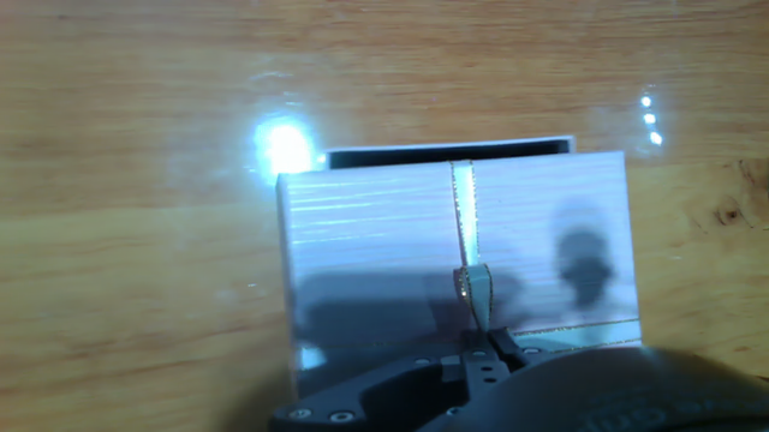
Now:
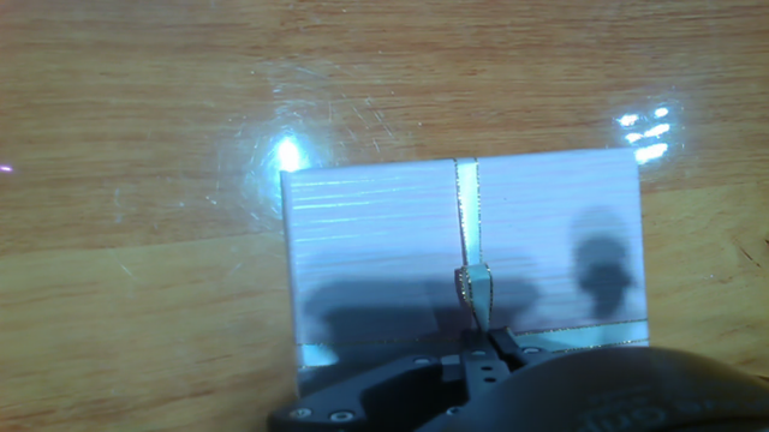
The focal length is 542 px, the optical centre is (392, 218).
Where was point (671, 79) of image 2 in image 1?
[638, 74]
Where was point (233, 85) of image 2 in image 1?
[269, 71]
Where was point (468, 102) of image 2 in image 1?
[466, 90]
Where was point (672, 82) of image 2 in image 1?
[639, 76]
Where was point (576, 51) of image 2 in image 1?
[558, 47]
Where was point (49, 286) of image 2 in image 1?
[115, 238]
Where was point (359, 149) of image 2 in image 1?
[374, 128]
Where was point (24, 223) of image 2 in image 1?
[93, 185]
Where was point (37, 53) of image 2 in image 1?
[103, 39]
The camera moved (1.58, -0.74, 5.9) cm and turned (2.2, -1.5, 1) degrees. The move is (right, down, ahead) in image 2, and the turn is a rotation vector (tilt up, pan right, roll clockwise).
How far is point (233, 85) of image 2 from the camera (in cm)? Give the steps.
Match in image 1: (269, 71)
Lens distortion: small
With the camera's turn undone = (269, 71) rotated by (-2.2, 1.5, -1) degrees = (283, 96)
Disparity in x = 283 - 233 = 50 px
Pixels from centre = 283 - 392 = -109 px
Depth = (focal length * move right - pixels from centre * move ahead) / disparity = (542 * 1.58 - (-109) * 5.9) / 50 = (856.36 - (-643.1)) / 50 = 1499.46 / 50 = 30.0 cm
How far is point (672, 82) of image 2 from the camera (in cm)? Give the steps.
Match in image 1: (639, 76)
Lens distortion: small
With the camera's turn undone = (639, 76) rotated by (-2.2, 1.5, -1) degrees = (652, 92)
Disparity in x = 652 - 672 = -20 px
Pixels from centre = 652 - 392 = 260 px
Depth = (focal length * move right - pixels from centre * move ahead) / disparity = (542 * 1.58 - 260 * 5.9) / (-20) = (856.36 - 1534) / (-20) = -677.64 / (-20) = 33.9 cm
